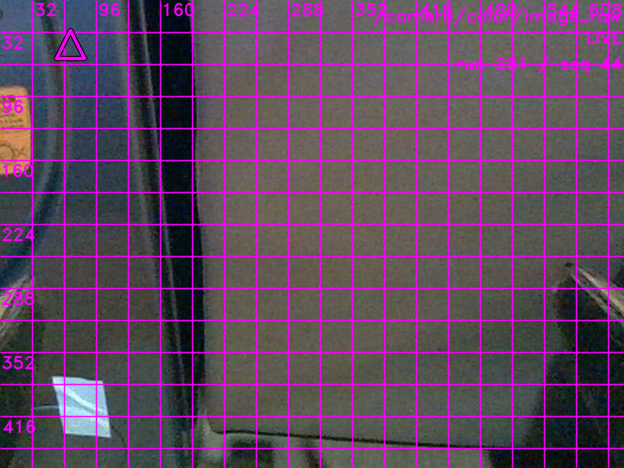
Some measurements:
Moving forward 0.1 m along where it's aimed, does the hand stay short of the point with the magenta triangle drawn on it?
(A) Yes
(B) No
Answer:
(A)
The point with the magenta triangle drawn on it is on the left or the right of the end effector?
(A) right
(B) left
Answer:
(B)
